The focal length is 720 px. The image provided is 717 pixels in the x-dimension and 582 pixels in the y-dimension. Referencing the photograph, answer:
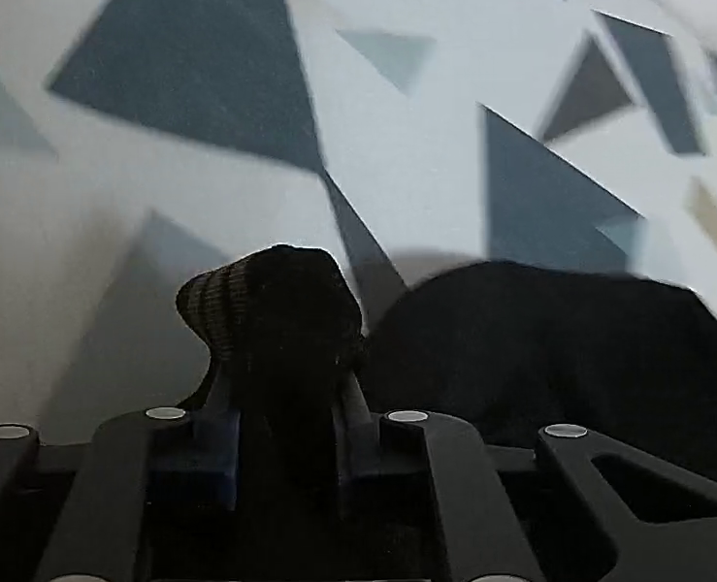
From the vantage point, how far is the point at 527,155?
13.79 inches

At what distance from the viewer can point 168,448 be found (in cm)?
9.7

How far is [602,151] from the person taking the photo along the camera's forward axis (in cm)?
39.3

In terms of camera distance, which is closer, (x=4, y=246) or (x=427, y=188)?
(x=4, y=246)

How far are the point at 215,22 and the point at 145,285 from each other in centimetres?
12.9

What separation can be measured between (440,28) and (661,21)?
0.297 m

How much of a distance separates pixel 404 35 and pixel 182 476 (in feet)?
0.966

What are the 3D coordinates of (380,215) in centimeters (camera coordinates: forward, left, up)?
(28.0, -0.9, 2.9)

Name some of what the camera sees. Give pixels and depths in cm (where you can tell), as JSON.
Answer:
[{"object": "black garment", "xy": [574, 345]}, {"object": "patterned sheet", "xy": [185, 53], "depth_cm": 26.9}]

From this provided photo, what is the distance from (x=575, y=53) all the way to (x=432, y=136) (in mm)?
173

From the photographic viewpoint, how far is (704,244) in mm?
417

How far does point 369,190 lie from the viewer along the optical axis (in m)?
0.283

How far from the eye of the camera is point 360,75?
1.019 ft

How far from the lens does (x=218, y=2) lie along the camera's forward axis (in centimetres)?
29.2

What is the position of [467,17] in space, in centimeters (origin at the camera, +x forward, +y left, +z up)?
(37.9, -6.2, 14.8)

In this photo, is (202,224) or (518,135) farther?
(518,135)

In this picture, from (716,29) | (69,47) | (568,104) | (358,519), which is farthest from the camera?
(716,29)

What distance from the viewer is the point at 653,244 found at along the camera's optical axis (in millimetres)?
381
